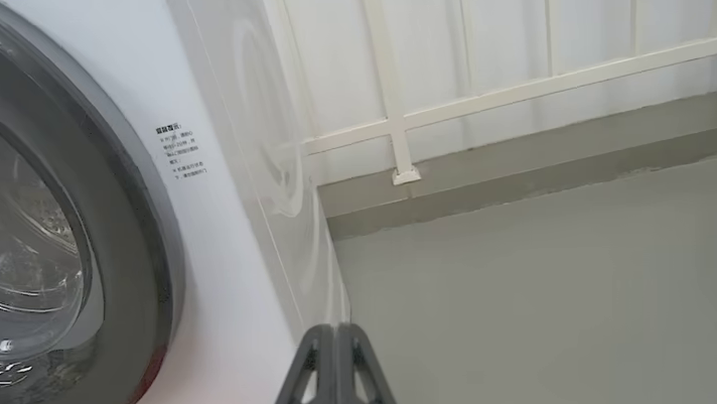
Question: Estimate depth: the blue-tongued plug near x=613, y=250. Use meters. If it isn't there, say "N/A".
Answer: N/A

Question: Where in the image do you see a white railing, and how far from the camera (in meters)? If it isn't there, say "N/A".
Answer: x=580, y=68, 1.40 m

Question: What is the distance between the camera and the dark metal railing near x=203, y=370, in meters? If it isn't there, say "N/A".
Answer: N/A

